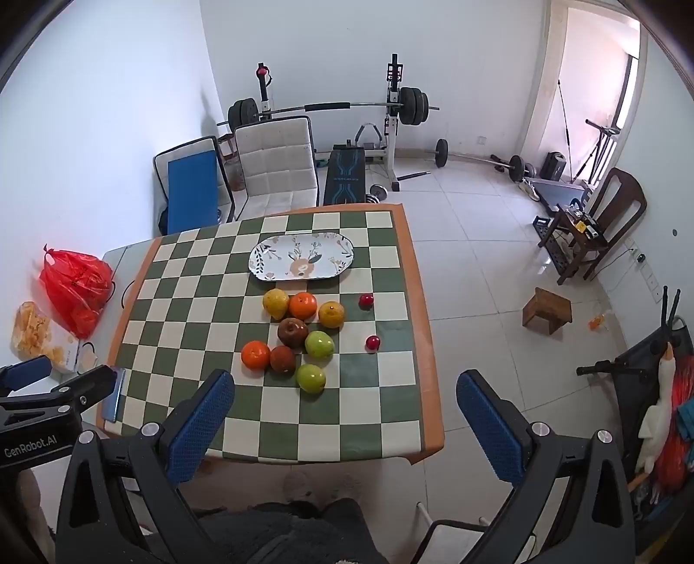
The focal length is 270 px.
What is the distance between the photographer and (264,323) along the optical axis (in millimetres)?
595

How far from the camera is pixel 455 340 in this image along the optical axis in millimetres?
1308

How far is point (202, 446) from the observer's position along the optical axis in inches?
3.16

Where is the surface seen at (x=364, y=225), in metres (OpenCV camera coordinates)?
(0.056, -0.200, 0.758)

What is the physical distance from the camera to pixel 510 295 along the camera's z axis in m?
1.451

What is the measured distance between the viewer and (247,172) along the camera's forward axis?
1.255m

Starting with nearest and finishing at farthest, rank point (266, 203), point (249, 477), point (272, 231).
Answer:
point (272, 231) < point (249, 477) < point (266, 203)

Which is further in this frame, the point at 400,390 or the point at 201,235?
the point at 201,235

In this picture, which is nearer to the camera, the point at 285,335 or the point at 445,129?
the point at 285,335

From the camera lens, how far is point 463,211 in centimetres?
189.2

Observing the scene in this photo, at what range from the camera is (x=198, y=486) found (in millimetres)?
881

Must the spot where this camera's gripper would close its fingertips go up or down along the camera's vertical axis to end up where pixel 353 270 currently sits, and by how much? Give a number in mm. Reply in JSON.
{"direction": "up", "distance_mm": 98}

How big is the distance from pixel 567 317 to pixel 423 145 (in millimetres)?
2024

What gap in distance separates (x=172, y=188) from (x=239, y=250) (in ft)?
2.703

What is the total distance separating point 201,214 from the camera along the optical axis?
3.804 ft

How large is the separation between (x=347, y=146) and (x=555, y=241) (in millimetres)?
1951

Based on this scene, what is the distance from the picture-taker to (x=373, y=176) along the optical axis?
2.179m

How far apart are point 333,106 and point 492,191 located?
5.190ft

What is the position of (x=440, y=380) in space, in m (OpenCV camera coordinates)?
(0.462, 0.416, 1.193)

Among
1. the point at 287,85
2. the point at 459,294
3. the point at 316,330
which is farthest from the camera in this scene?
the point at 287,85

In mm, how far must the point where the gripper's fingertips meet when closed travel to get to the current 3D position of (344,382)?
412

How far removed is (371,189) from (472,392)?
6.586ft

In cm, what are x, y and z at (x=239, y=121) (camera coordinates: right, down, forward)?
(-76.3, -126.0, 153.6)

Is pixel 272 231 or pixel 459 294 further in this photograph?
pixel 459 294

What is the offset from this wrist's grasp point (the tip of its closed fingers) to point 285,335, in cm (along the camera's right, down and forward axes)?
(-12.0, 4.4, 39.4)

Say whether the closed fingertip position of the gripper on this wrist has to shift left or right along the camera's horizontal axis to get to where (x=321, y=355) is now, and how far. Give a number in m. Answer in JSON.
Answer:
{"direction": "left", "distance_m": 0.047}

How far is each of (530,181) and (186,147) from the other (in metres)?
2.929
